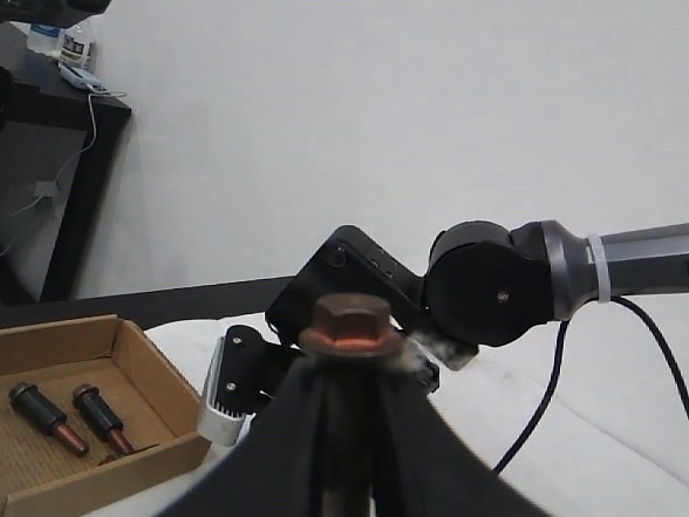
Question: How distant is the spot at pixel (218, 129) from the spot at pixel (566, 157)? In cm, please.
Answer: about 68.0 centimetres

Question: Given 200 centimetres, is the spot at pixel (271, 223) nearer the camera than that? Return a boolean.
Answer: true

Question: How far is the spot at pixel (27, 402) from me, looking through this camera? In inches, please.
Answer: about 16.8 inches

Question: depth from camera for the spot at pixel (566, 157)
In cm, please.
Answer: about 67.6 centimetres

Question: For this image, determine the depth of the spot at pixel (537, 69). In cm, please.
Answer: about 68.6 centimetres

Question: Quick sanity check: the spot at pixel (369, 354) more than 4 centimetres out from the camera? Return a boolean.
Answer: true

